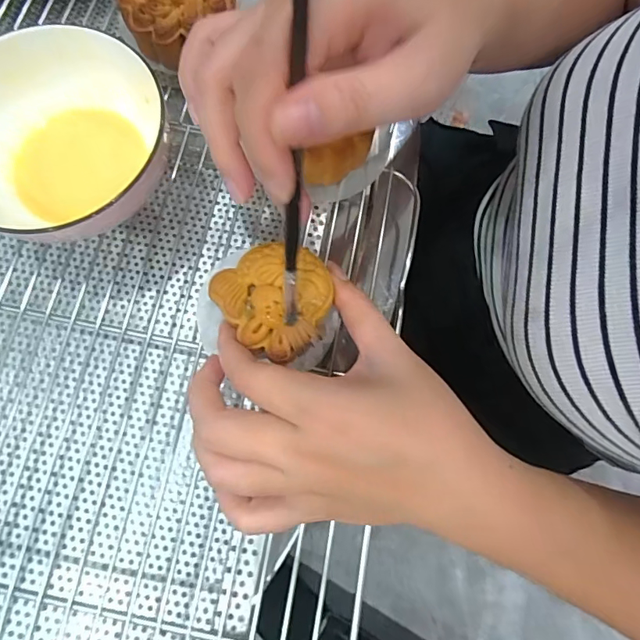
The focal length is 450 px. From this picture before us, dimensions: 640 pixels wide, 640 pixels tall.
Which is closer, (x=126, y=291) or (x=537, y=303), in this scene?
(x=537, y=303)

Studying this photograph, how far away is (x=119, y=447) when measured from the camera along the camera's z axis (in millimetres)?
265

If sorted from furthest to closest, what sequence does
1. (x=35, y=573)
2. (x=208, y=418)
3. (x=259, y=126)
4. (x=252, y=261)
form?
(x=35, y=573) > (x=252, y=261) > (x=208, y=418) > (x=259, y=126)

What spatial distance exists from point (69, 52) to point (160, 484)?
0.806 feet

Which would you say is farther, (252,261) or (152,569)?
(152,569)

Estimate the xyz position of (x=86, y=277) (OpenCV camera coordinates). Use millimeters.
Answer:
(-151, -28, 281)

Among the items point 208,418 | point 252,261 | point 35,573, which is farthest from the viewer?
point 35,573

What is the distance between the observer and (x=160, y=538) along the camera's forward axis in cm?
25.9

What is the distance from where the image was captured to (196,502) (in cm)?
26.4

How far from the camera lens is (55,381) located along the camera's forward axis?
27.1cm

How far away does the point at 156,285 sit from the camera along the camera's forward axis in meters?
0.283

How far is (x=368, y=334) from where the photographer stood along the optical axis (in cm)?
23.0

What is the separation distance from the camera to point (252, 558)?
0.785 ft

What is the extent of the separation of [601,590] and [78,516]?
27.8 cm

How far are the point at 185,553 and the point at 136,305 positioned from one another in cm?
14.4

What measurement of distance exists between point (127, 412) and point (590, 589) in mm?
265

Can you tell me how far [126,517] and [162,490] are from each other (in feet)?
0.078

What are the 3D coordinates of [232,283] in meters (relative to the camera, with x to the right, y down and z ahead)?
(-0.045, -0.020, 0.226)

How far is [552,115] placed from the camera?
0.246 metres

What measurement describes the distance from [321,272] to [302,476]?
95 millimetres

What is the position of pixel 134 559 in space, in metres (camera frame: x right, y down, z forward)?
(-0.102, 0.128, 0.256)

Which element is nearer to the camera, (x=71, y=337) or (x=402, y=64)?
(x=402, y=64)

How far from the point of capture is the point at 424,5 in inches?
5.58
